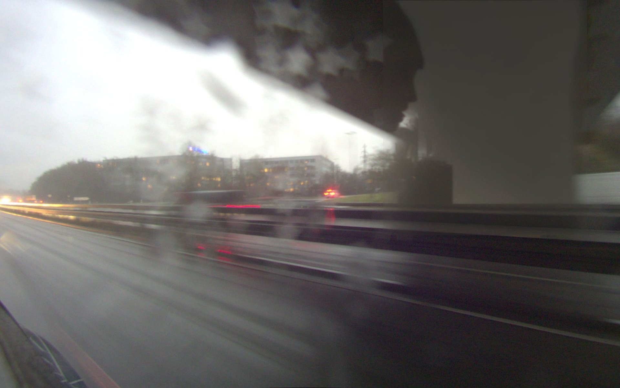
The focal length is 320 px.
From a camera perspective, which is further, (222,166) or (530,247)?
(222,166)

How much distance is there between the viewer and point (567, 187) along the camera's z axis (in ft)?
50.0

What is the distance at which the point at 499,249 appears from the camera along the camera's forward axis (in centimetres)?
485

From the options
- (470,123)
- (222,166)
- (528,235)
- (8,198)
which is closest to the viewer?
(8,198)

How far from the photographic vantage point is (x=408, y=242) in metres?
5.78

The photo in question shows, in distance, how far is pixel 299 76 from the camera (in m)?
1.35

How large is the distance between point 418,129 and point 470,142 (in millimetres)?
12083

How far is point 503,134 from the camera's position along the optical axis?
2349 cm

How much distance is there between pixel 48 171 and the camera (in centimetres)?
388

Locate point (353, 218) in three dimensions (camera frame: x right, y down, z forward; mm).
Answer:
(1008, 515, 6745)

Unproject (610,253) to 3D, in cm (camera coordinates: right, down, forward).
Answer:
(381, 73, 403)

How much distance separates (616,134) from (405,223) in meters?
35.3

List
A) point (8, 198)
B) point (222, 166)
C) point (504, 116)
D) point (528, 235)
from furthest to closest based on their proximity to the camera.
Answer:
point (222, 166) > point (504, 116) > point (528, 235) > point (8, 198)

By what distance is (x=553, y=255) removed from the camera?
4.43 m

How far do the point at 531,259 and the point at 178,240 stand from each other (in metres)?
10.5

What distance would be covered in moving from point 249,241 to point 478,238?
7919 millimetres

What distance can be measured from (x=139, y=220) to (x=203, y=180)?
204 ft

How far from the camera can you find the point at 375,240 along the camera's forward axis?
6252 millimetres

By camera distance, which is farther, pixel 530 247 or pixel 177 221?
pixel 177 221

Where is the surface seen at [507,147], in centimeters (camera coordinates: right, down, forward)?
(1809, -389, 2876)

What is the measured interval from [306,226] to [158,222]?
7.13 meters

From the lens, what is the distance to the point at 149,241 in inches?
467

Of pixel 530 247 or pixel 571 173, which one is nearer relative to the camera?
pixel 530 247
